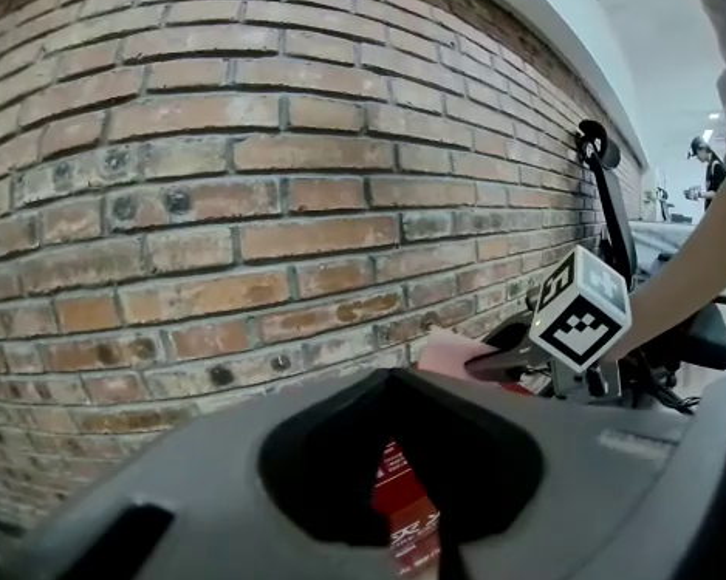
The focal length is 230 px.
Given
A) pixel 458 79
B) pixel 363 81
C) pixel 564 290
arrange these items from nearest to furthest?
pixel 564 290 < pixel 363 81 < pixel 458 79

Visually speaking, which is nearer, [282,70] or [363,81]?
[282,70]

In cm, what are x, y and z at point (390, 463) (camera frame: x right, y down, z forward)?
(3.0, 21.0, 25.2)

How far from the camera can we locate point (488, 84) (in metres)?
0.37

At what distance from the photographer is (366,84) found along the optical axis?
0.28 metres

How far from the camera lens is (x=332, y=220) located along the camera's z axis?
0.32m

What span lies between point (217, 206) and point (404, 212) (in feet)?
0.90

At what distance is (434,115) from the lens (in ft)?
1.11

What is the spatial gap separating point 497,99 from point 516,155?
145 millimetres

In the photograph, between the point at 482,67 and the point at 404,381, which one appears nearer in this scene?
the point at 404,381

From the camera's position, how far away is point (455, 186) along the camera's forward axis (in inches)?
15.42

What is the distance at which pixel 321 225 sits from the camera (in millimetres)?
316

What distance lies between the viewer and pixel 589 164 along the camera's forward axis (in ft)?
1.89

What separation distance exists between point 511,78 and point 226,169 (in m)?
0.70

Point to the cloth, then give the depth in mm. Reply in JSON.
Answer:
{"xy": [448, 356], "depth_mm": 291}

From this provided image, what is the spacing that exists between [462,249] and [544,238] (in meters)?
0.36

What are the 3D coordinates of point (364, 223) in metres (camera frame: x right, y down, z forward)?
(0.002, -0.100, 0.340)

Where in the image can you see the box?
(404,489)

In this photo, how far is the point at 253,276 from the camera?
29.8 cm
